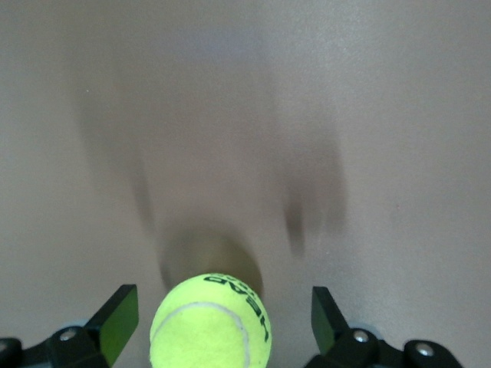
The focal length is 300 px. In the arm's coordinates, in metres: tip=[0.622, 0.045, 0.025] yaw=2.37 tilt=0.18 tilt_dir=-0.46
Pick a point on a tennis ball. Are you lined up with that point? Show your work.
Tennis ball: pixel (211, 323)
Going straight down, the gripper lands at: (227, 293)
Error right in the picture ≈ -0.001 m
Error up in the picture ≈ 0.001 m
Picture right, in the arm's axes = (cos(yaw), sin(yaw)) = (cos(2.37), sin(2.37)) = (-0.717, 0.697)
Picture up, in the arm's axes = (-sin(yaw), cos(yaw)) = (-0.697, -0.717)
Move = error right × picture right + error up × picture up = -0.001 × (-0.717, 0.697) + 0.001 × (-0.697, -0.717) = (0.000, -0.001) m
New position = tip + move = (0.622, 0.045) + (0.000, -0.001) = (0.622, 0.044) m
Length of the move = √(0.000² + (-0.001)²) = 0.001 m
Lined up (within 0.02 m)? 0.001 < 0.02, so yes
